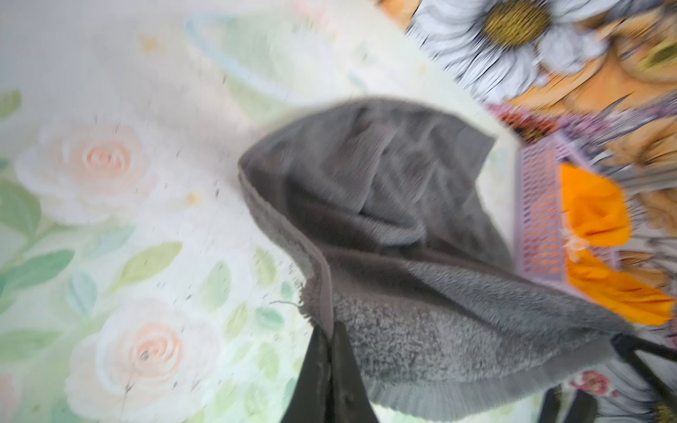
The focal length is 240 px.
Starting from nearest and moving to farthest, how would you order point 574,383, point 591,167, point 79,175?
point 79,175, point 574,383, point 591,167

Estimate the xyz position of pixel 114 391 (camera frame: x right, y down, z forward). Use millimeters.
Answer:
(-183, 149, 202)

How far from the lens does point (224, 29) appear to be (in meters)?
0.31

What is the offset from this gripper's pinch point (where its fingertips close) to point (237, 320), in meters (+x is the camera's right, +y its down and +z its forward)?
(-0.098, 0.065, 0.159)

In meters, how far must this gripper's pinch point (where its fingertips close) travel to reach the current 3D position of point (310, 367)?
0.03

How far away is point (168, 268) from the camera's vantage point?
9.24 inches

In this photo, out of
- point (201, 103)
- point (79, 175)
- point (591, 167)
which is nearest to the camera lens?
point (79, 175)

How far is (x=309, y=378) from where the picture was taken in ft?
0.22

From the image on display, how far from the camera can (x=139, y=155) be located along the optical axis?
0.795ft

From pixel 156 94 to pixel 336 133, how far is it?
0.22 metres

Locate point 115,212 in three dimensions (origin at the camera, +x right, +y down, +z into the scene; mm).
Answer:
(-203, 8, 225)

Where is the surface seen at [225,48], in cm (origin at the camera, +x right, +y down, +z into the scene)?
(-13.5, -18.8, 30.7)

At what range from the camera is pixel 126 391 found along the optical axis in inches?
8.07

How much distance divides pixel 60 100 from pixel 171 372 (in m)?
0.26

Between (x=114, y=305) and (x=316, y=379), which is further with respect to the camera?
(x=114, y=305)

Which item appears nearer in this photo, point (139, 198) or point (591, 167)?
point (139, 198)

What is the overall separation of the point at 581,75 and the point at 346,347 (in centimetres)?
70.3

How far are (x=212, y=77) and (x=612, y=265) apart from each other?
88.5cm

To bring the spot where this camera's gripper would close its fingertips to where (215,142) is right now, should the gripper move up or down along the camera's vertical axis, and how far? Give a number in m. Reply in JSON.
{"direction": "up", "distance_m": 0.118}

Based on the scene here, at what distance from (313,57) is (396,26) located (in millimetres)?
236

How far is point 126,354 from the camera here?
8.25 inches

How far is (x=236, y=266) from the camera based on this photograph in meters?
0.26

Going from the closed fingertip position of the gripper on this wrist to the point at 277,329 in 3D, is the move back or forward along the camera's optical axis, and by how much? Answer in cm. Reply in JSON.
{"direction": "forward", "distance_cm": 17.5}

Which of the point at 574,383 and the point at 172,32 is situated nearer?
the point at 172,32

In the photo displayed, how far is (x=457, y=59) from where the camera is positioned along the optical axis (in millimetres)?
523

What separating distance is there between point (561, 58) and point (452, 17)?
8.93 inches

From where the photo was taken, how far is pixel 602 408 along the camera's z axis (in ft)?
1.61
